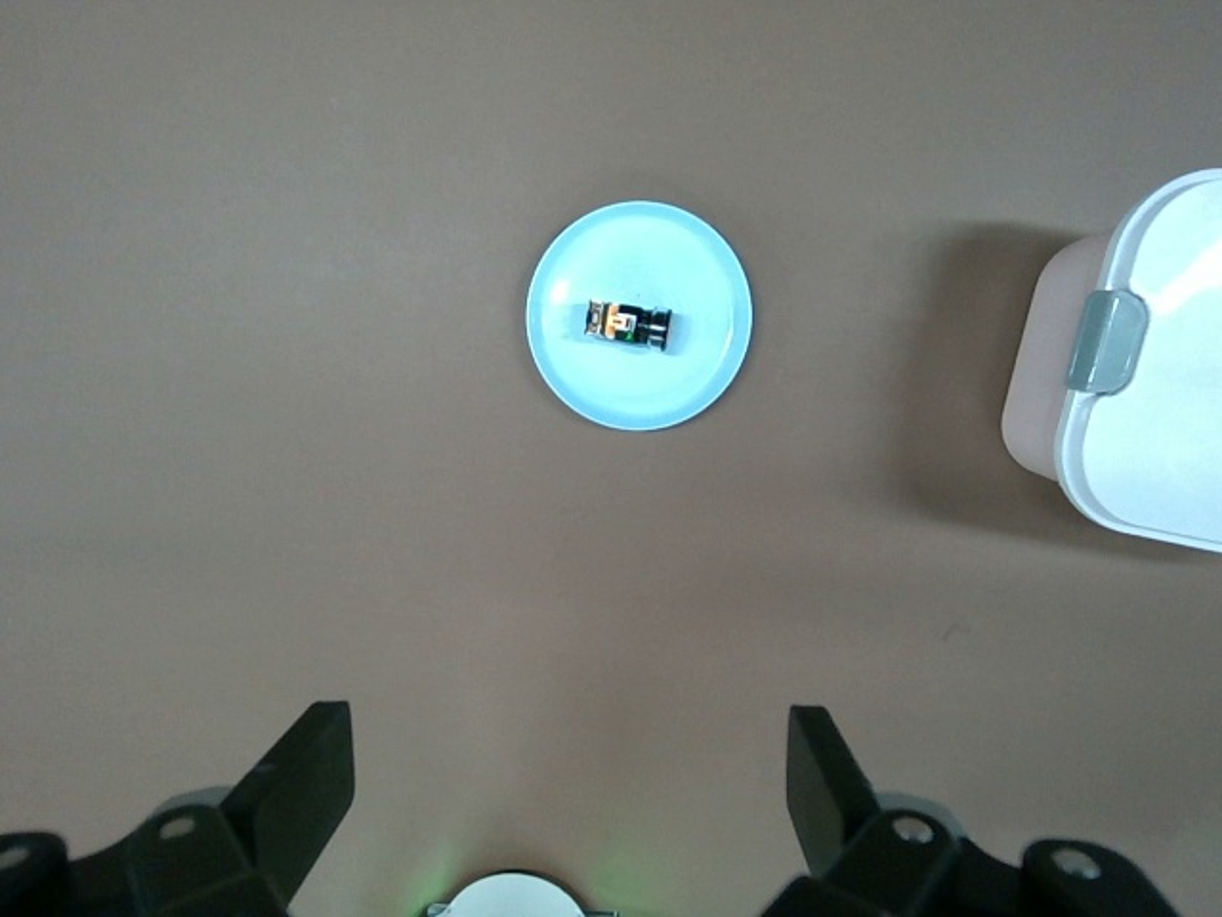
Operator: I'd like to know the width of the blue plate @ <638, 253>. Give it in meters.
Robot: ~0.185 m.
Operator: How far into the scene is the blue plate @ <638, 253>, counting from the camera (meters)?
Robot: ~0.610 m.
